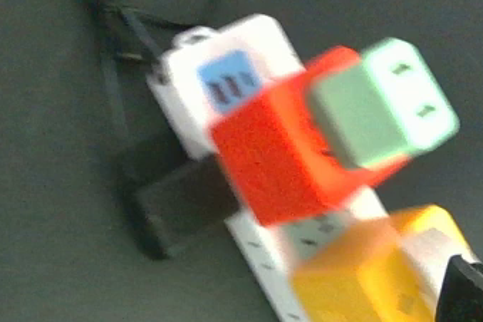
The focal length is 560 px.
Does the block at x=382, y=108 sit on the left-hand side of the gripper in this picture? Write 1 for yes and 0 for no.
0

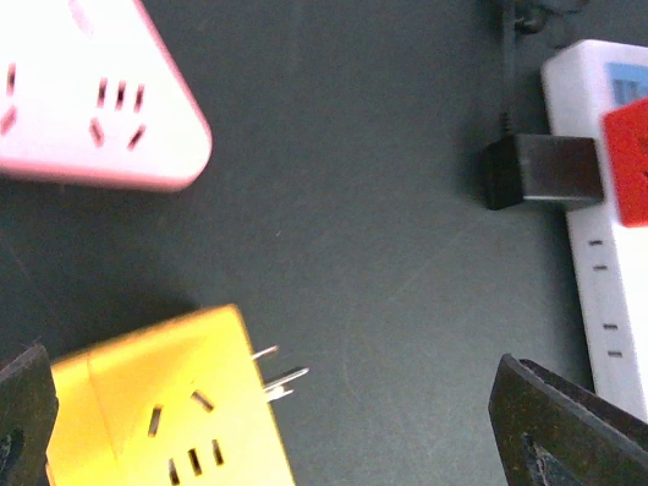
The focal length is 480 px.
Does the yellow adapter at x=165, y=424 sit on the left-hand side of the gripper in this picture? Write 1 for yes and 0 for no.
1

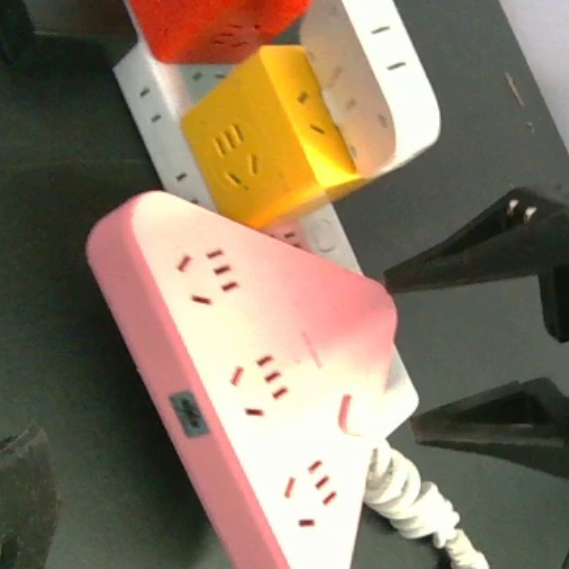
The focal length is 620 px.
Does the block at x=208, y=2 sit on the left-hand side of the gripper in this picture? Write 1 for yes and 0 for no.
1

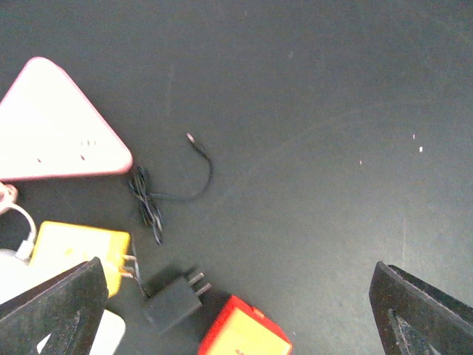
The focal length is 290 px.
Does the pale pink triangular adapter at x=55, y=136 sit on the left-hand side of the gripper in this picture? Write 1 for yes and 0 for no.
1

